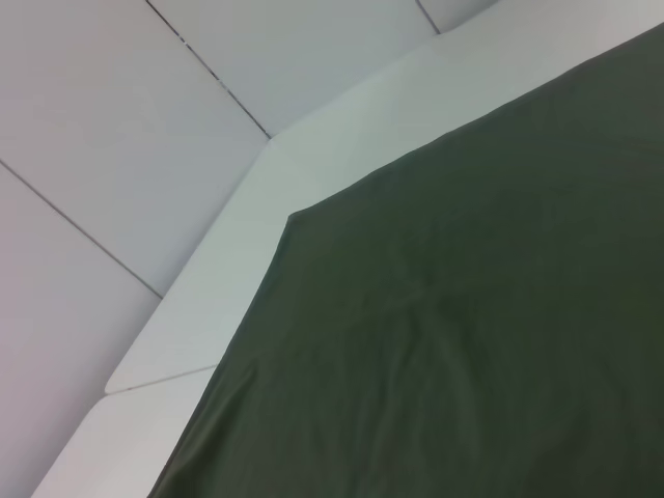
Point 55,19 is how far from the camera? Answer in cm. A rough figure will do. Approx. 90 cm
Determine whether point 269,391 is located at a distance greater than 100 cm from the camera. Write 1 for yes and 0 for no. 0
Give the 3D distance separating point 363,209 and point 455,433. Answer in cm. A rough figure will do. Approx. 35 cm
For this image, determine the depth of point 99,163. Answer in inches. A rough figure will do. Approx. 36 in
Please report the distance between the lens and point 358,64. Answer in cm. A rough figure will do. Approx. 99 cm
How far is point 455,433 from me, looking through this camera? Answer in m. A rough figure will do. Approx. 0.37 m
